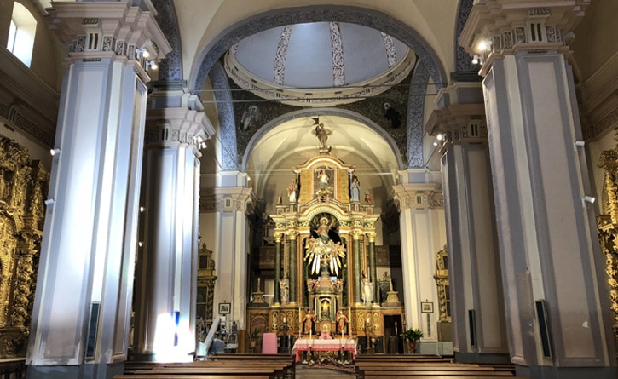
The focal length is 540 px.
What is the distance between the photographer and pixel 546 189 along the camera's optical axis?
19.0 ft

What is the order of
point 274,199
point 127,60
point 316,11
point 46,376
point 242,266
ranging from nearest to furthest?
point 46,376, point 127,60, point 316,11, point 242,266, point 274,199

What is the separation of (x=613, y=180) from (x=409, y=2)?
4.79m

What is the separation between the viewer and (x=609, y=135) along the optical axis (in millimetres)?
9094

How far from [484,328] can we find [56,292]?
619 cm

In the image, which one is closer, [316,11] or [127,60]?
[127,60]

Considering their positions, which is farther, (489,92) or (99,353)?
(489,92)

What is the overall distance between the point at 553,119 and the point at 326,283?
13.5m

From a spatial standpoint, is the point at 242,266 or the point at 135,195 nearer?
the point at 135,195

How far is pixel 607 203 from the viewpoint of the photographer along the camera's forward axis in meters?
8.91

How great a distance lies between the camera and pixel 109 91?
6.25 meters

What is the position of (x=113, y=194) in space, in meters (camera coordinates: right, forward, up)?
(-2.17, 6.02, -0.06)

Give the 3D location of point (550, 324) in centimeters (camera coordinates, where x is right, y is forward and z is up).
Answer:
(241, 540, -135)

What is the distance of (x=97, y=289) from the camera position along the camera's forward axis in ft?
18.7

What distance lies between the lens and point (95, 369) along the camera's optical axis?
551cm

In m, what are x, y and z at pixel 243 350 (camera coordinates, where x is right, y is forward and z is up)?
(-1.97, 16.22, -4.83)

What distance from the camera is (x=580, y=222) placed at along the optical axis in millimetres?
5668

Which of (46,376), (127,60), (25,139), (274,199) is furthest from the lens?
(274,199)

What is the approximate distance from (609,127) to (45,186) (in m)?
9.64

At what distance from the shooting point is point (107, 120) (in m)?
6.15

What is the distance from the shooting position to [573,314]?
5.41m

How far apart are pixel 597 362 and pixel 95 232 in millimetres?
5281

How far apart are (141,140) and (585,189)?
5.17 meters
